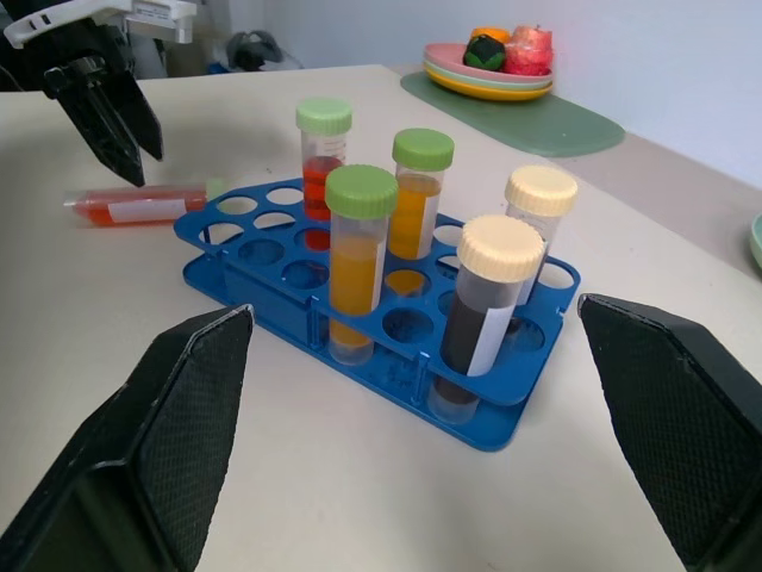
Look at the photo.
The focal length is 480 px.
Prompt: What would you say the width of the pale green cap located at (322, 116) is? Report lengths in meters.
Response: 0.033 meters

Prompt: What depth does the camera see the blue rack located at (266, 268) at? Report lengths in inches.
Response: 11.0 inches

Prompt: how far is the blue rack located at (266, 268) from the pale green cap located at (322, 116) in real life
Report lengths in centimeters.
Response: 9.7 centimeters

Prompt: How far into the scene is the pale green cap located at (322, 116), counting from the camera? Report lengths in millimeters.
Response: 285 millimeters

